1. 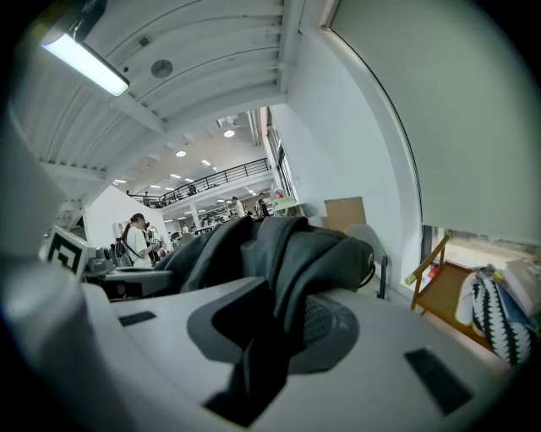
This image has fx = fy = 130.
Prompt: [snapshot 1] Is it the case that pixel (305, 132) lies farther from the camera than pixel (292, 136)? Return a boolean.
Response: False

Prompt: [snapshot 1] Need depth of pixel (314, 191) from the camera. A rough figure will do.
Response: About 71in.

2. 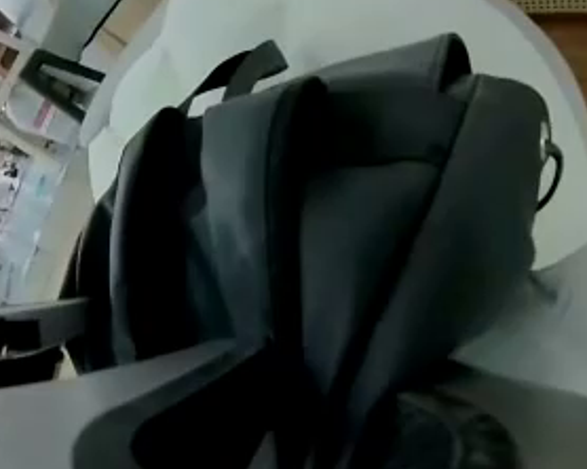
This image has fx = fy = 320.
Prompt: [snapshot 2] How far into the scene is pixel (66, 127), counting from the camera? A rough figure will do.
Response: About 65in.

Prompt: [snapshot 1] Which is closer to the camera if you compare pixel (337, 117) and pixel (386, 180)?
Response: Pixel (386, 180).

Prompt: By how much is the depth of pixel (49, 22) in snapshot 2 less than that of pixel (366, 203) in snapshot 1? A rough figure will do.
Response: 11in.

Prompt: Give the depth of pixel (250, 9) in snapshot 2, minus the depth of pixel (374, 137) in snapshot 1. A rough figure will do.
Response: -13in.

